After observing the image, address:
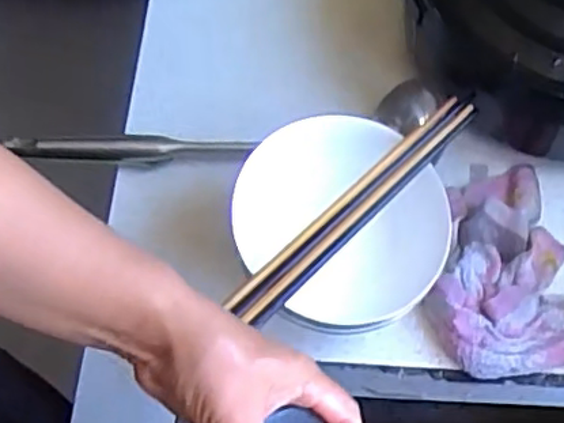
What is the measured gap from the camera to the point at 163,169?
627mm

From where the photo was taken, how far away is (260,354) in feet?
1.29

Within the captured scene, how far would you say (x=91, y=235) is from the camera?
38.8 centimetres

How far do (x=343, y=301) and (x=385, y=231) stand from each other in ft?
0.19

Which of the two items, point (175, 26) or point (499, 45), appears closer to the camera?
point (499, 45)

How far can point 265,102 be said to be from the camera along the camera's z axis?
2.100ft

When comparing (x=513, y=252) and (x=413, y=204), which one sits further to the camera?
(x=513, y=252)

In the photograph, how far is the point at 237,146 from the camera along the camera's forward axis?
24.37 inches

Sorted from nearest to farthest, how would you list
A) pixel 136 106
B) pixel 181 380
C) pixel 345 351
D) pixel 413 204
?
pixel 181 380 < pixel 413 204 < pixel 345 351 < pixel 136 106

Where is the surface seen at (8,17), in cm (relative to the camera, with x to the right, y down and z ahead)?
(-59.9, -42.9, 172.3)

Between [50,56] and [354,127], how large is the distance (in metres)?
1.39

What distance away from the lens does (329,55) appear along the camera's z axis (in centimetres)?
67.3

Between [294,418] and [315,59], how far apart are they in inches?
14.22

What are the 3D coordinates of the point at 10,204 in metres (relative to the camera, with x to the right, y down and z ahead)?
(-0.130, -0.003, 0.376)

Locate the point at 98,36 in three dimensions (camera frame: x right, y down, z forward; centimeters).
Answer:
(-40.1, -38.5, 170.1)

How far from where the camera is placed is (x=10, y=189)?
37.8 centimetres

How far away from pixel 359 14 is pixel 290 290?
1.041 feet

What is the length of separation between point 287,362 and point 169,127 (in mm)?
287

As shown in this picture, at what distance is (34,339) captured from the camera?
0.70 m

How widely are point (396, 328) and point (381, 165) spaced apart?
0.431 ft

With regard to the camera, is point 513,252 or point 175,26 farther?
point 175,26

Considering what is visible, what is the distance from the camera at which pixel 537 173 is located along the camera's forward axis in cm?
59.8

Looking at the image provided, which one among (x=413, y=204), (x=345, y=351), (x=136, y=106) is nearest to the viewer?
(x=413, y=204)
